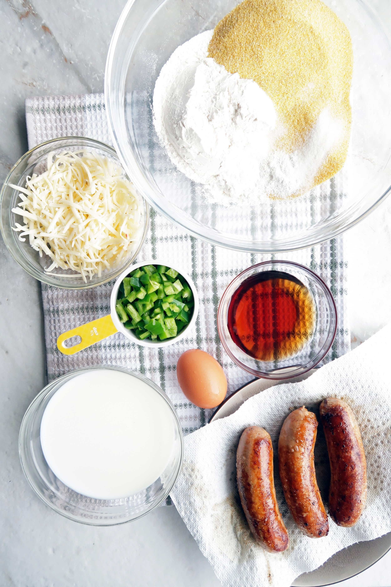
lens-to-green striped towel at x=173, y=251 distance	0.527 m
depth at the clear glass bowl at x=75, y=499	0.517 m
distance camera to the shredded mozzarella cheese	0.470 m
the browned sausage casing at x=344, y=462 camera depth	0.491 m
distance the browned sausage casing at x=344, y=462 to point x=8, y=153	0.415 m
